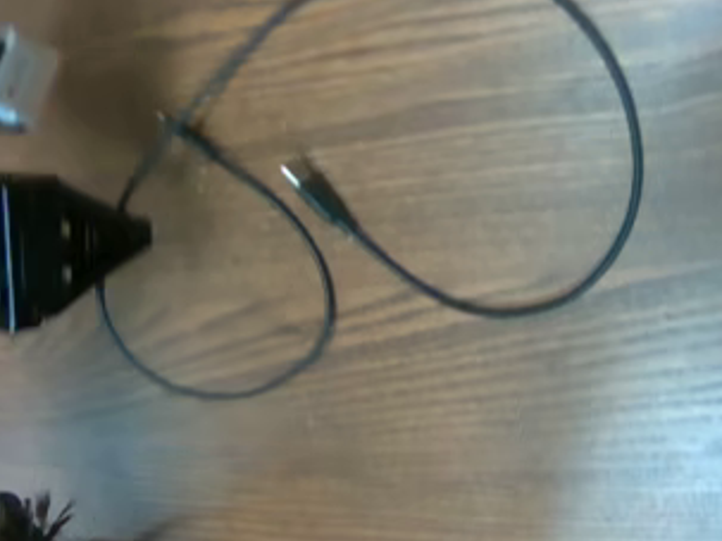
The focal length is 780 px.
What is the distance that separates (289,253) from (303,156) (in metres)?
0.058

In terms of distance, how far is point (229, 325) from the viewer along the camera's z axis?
47.9 centimetres

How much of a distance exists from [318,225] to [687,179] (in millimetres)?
193

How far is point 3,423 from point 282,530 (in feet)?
0.831

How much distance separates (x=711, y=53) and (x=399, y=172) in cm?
15.7

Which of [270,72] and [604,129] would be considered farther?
[270,72]

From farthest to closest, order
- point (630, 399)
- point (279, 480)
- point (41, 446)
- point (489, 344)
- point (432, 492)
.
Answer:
point (41, 446) > point (279, 480) > point (432, 492) > point (489, 344) > point (630, 399)

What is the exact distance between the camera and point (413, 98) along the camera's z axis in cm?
37.4

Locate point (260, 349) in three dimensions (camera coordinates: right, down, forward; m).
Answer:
(-0.059, 0.047, 0.474)

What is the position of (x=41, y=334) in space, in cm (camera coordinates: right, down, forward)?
(-22.3, 4.5, 56.7)

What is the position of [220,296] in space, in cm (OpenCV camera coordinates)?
(-8.3, 1.5, 47.5)

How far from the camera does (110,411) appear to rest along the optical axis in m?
0.559

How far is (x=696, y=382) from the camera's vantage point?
13.82 inches

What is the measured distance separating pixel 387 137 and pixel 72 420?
0.343 metres

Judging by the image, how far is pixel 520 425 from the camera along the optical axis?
1.329ft

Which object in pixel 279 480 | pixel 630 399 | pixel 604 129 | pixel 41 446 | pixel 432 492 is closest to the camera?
pixel 604 129

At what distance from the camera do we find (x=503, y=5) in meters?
0.338

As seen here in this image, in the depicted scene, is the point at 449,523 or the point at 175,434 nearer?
the point at 449,523

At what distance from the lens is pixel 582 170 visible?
345 millimetres

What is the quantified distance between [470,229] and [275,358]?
0.156m

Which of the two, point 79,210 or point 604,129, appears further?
point 79,210

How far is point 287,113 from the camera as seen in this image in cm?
41.1

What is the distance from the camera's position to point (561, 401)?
38.9cm
